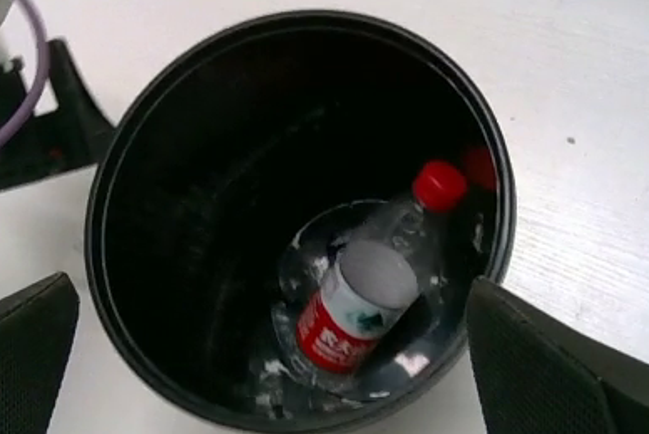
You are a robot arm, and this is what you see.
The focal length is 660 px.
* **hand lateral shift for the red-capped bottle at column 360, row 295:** 51 mm to the right.
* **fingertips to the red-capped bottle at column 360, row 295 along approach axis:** 168 mm.
